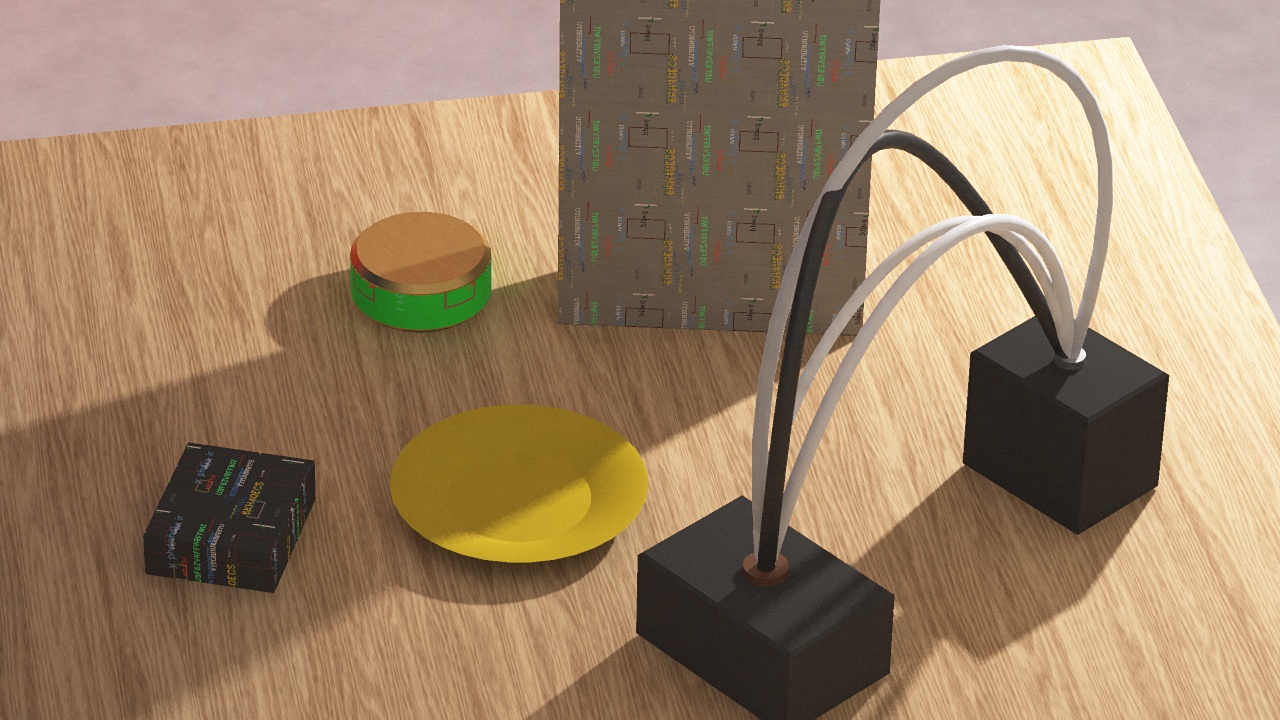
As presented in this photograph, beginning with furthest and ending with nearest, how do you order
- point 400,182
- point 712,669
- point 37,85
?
1. point 37,85
2. point 400,182
3. point 712,669

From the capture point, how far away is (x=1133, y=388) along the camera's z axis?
2642mm

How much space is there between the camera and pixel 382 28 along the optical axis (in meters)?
4.509

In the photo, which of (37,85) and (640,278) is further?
(37,85)

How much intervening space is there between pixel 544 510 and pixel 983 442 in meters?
0.255

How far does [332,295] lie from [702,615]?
0.421 meters

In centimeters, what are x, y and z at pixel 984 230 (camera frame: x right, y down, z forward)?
(18.4, -6.9, 250.3)

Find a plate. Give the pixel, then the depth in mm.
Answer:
[519, 483], 2692 mm

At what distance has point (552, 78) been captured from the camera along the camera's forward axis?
444.3 cm

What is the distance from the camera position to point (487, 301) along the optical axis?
9.298ft

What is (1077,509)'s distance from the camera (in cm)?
265.6

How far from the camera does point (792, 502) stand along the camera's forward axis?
98.65 inches

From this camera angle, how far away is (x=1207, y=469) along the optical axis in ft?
8.922

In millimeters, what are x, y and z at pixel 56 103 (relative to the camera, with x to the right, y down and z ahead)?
(-546, -240, 4394)

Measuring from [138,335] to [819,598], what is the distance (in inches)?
20.00

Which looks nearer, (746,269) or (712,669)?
(712,669)

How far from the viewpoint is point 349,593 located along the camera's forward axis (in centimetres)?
261.5

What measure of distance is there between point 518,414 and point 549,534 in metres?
0.102
